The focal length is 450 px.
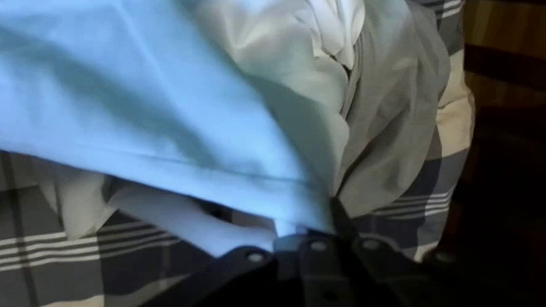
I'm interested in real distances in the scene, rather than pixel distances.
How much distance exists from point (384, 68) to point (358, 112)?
0.050 metres

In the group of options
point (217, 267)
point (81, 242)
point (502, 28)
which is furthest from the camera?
point (502, 28)

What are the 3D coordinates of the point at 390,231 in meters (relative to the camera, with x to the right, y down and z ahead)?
(0.167, 0.113, 0.658)

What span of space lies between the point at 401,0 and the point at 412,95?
0.102 m

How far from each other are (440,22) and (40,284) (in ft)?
1.833

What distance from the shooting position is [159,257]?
1.772 ft

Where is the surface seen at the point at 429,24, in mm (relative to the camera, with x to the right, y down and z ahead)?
(169, -140, 517)

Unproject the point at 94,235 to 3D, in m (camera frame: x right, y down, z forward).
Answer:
(-0.203, 0.093, 0.491)

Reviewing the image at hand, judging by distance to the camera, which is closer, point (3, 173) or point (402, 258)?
point (402, 258)

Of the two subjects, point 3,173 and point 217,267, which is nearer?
point 217,267

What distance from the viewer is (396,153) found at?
49.8 cm

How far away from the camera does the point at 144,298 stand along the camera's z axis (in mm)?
553

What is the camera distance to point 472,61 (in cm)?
65.4

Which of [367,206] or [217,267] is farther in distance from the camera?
[367,206]

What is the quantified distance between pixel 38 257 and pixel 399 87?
434mm

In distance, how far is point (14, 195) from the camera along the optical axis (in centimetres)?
43.8

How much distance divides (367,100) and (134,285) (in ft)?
1.155

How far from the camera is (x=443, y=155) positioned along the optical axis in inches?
24.89

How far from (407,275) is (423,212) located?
0.588 m

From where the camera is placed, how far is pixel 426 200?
0.656 m

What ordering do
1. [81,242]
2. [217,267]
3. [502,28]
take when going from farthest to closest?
[502,28] → [81,242] → [217,267]

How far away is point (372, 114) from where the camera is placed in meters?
0.481

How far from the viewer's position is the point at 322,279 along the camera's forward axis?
103 millimetres
